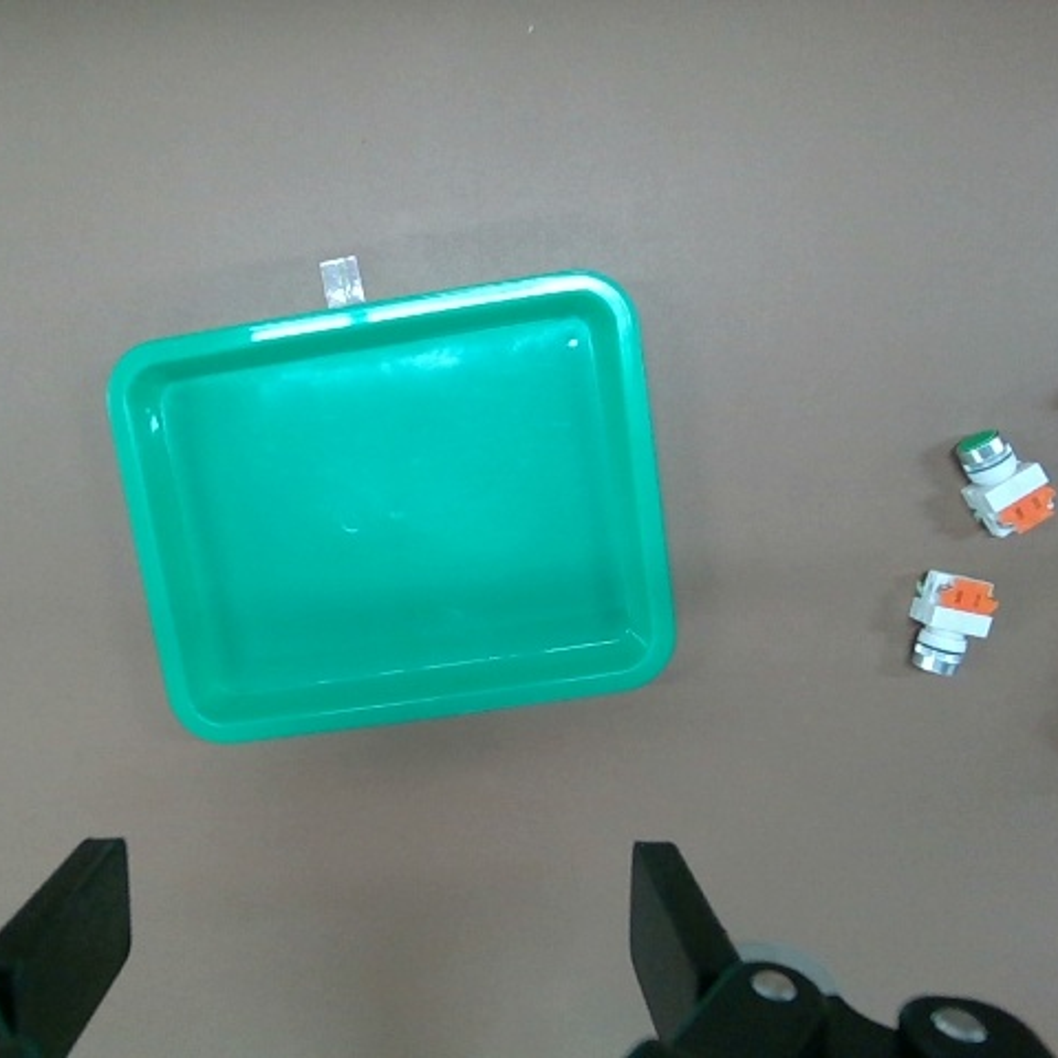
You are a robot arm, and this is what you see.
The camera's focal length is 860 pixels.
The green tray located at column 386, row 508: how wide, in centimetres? 33.4 centimetres.
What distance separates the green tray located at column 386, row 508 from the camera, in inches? 22.3 inches.
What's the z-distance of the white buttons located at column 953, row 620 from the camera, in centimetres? 54.8 centimetres.
